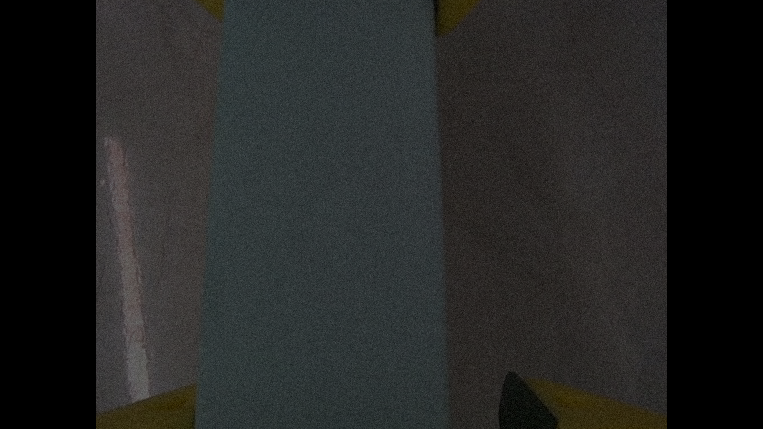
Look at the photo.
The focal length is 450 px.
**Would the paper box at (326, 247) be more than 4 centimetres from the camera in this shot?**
yes

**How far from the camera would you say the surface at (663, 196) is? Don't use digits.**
nineteen centimetres

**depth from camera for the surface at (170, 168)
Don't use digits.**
nineteen centimetres

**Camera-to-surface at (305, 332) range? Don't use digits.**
seven centimetres

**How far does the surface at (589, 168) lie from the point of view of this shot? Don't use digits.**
twenty centimetres

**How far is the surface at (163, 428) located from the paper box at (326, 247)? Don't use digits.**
four centimetres

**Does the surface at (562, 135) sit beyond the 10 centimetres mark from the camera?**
yes

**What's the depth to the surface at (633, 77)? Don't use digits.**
twenty-one centimetres

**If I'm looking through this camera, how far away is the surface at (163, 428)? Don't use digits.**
seven centimetres

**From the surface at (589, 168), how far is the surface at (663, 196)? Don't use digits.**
three centimetres

